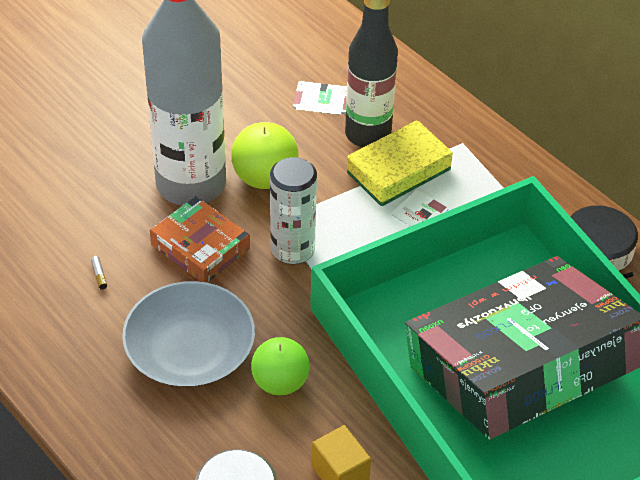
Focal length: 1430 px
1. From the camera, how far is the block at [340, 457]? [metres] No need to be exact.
1.5
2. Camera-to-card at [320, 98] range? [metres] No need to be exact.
1.9
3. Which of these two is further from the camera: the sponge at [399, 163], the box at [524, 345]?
sponge
